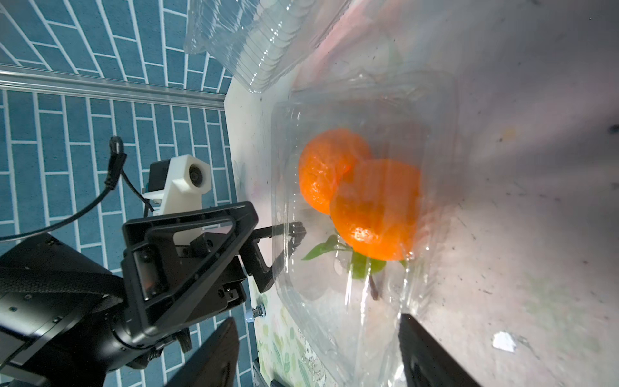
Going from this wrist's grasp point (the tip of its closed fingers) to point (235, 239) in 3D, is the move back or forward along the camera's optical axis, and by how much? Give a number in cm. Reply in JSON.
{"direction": "forward", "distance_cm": 5.1}

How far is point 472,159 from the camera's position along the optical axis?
12.4 cm

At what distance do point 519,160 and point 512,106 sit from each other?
0.083ft

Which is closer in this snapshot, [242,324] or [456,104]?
[456,104]

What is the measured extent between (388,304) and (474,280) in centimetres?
6.5

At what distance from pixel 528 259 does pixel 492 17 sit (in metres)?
0.116

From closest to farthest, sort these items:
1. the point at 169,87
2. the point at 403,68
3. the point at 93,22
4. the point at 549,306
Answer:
the point at 549,306 < the point at 403,68 < the point at 93,22 < the point at 169,87

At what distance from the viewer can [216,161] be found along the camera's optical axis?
648mm

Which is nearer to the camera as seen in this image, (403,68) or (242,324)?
(403,68)

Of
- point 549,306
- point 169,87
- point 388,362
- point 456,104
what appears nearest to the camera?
point 549,306

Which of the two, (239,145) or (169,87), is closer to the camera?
(239,145)

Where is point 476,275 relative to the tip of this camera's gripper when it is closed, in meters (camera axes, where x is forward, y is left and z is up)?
(0.033, -0.096, 0.009)

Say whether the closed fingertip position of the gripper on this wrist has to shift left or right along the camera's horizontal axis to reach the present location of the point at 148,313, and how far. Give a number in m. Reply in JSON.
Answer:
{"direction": "left", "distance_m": 0.093}

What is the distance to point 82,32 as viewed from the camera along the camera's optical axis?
0.386m

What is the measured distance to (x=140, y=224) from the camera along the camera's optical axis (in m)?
0.139

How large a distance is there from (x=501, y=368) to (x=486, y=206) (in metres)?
0.086

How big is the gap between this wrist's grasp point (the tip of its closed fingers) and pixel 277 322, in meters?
0.382

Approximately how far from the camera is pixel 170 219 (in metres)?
0.143

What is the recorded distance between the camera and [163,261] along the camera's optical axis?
137 millimetres

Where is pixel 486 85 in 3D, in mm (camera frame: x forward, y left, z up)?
(116, -93, 57)

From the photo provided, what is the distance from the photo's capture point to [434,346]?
0.242 ft

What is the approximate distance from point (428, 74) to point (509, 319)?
141 millimetres

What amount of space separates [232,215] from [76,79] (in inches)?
24.49

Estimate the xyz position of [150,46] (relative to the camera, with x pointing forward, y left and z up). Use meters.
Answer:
(0.442, 0.328, 0.290)

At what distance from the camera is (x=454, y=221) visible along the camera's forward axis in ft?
0.445

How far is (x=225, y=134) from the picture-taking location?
0.669m

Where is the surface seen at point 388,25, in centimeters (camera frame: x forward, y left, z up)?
(16.0, -5.6, 11.9)
